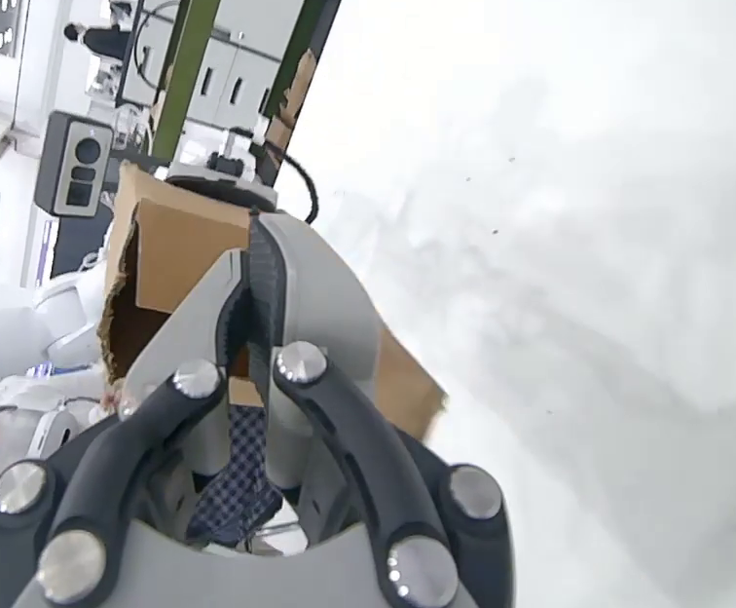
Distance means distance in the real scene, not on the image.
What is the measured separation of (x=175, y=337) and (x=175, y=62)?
0.918 metres

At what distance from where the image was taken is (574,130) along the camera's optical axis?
30.5cm

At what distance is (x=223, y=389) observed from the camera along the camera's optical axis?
0.084 meters

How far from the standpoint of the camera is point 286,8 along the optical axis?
110.2 cm

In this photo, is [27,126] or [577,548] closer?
[577,548]

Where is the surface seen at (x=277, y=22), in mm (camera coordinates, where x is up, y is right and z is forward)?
(776, -240, 1169)

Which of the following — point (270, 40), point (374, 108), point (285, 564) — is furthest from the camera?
point (270, 40)

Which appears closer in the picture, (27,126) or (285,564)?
(285,564)

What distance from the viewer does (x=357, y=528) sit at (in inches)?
2.72

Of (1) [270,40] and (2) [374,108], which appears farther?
(1) [270,40]

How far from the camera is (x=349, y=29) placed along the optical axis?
56.2cm

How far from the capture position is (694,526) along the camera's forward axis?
0.241 m

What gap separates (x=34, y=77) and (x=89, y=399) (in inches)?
250.51

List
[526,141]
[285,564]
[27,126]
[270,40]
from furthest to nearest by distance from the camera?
1. [27,126]
2. [270,40]
3. [526,141]
4. [285,564]

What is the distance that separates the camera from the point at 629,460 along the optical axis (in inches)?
10.60

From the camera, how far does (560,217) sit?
0.311 meters

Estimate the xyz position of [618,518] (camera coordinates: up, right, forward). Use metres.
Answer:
(-0.109, 0.126, 0.270)

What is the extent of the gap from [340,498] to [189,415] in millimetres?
29

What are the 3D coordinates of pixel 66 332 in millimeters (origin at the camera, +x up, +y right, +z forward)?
(-37, -345, 480)

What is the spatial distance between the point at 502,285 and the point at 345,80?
359 mm

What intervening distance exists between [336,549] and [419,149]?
1.328 feet

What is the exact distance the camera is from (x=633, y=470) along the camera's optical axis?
26.7 cm

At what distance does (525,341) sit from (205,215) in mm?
233
